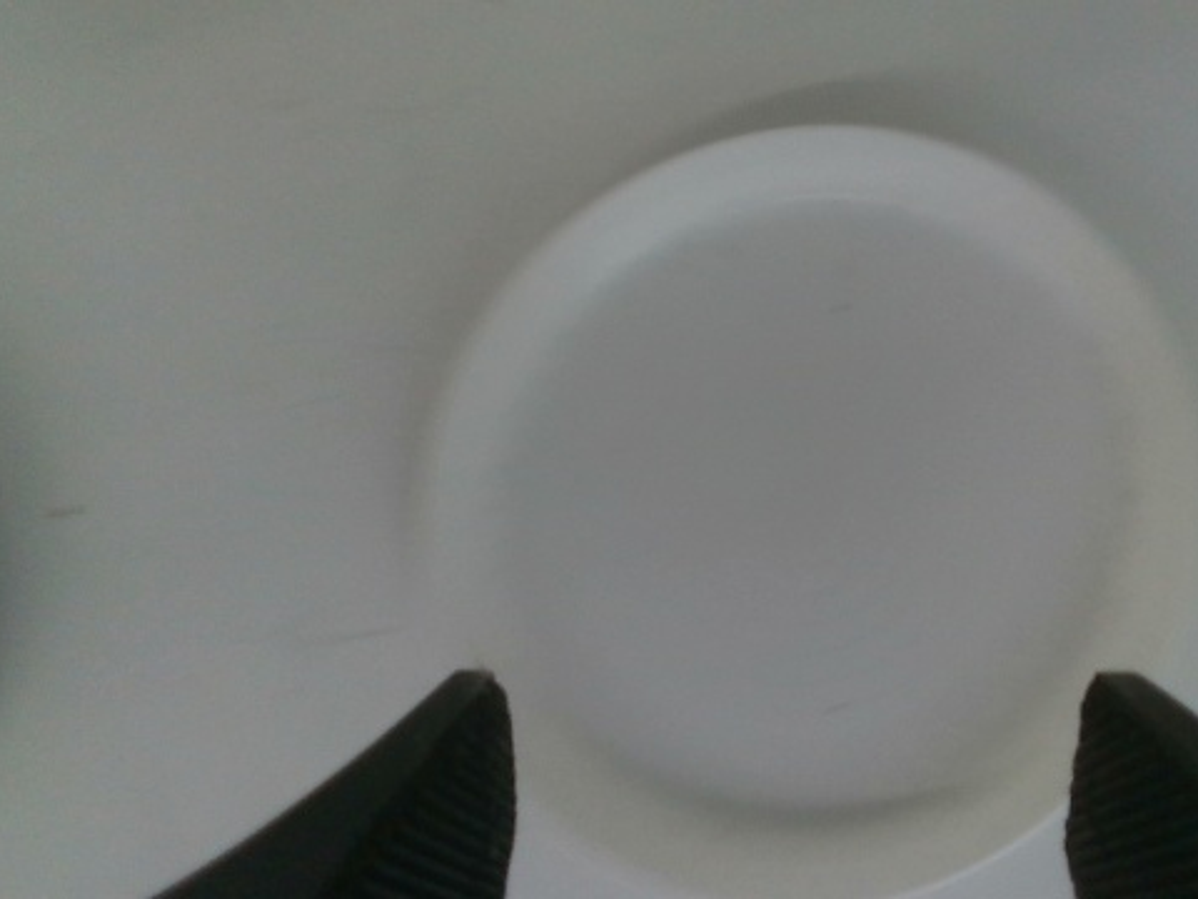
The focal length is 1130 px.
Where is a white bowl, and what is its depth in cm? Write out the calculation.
Location: (809, 463)
Edge pixels: (425, 511), (1194, 511)
Size in pixels = 1194 − 425 = 769 px
Real size ≈ 19.0 cm
Depth = focal length × real size ÷ size in pixels = 1130 × 19.0 ÷ 769 = 27.9 cm
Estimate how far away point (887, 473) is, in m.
0.29
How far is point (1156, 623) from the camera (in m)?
0.27
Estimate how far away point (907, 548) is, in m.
0.28
